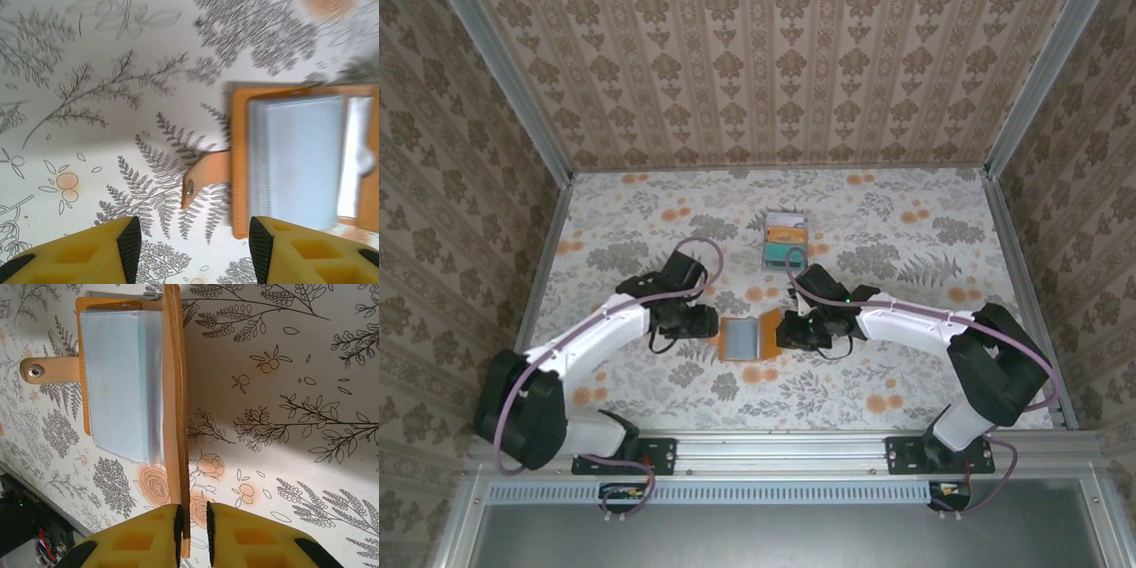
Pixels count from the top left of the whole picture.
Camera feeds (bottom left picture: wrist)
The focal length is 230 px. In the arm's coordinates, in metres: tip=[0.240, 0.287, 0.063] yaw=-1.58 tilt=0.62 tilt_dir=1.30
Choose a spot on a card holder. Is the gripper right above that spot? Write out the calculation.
Card holder: pixel (118, 384)
Going straight down, the gripper lands at: (243, 465)
Gap right in the picture ≈ -0.079 m
Gap up in the picture ≈ 0.045 m
Picture right, in the arm's axes = (cos(yaw), sin(yaw)) = (cos(-1.58), sin(-1.58)) = (-0.009, -1.000)
Picture up, in the arm's axes = (-sin(yaw), cos(yaw)) = (1.000, -0.009)
Move = gap right * picture right + gap up * picture up = -0.079 * (-0.009, -1.000) + 0.045 * (1.000, -0.009) = (0.046, 0.079) m
Target = tip + move = (0.240, 0.287) + (0.046, 0.079) = (0.286, 0.366) m
Distance to move = sqrt(0.046^2 + 0.079^2) = 0.091 m
Lined up (within 0.02 m)? 0.091 >= 0.02, so no
